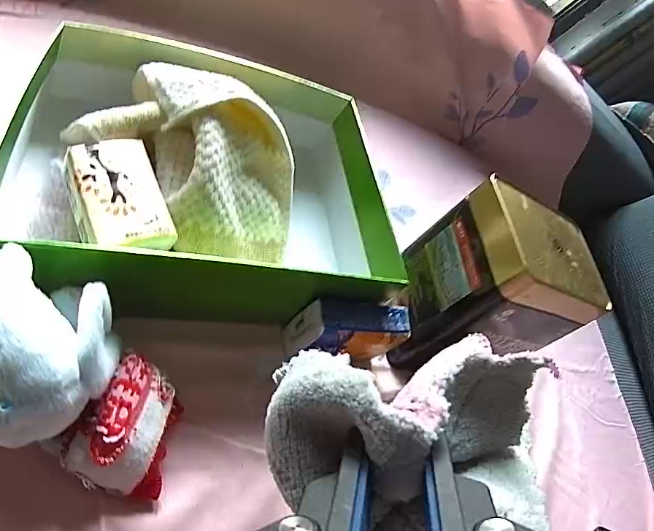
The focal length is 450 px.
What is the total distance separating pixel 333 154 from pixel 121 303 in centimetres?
23.7

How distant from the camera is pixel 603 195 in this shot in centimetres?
81.5

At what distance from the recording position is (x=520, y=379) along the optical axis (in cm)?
12.3

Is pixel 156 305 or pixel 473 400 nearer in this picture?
pixel 473 400

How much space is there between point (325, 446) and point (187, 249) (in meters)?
0.191

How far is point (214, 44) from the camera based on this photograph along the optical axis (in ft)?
1.526

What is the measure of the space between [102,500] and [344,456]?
0.558 ft

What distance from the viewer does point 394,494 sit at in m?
0.097

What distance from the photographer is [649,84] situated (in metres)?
1.086

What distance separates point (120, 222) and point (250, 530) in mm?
183

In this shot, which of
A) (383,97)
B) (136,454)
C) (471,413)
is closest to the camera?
(471,413)

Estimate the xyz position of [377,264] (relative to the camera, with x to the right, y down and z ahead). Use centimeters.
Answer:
(3.7, -0.1, 32.6)

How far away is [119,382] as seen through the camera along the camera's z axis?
0.198m

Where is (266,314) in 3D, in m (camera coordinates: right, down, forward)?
(-0.040, 0.032, 0.292)

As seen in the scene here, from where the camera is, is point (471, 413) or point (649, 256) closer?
point (471, 413)

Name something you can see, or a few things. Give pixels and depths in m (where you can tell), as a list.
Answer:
- green box [182,284]: 0.239 m
- red-and-white cloth [124,430]: 0.186 m
- pale blue plush toy [14,357]
- small blue-orange box [354,328]: 0.278 m
- cream knitted cloth [233,175]: 0.284 m
- small carton [117,193]: 0.230 m

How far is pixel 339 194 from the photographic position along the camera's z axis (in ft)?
1.264

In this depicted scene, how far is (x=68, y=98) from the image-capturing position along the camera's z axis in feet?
1.023
